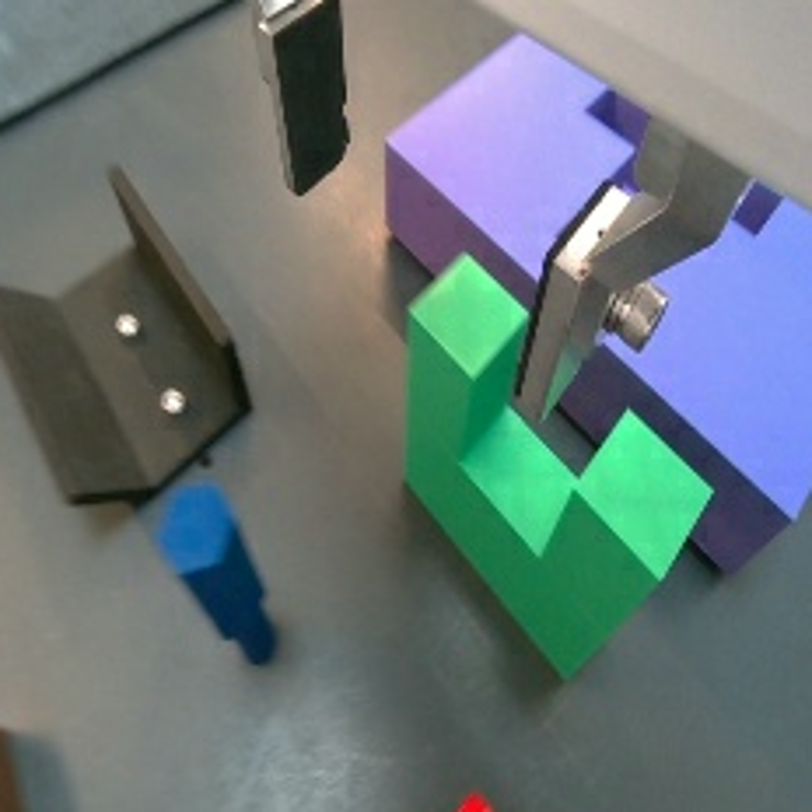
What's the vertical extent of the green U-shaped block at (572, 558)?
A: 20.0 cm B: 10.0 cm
B
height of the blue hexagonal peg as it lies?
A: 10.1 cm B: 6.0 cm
A
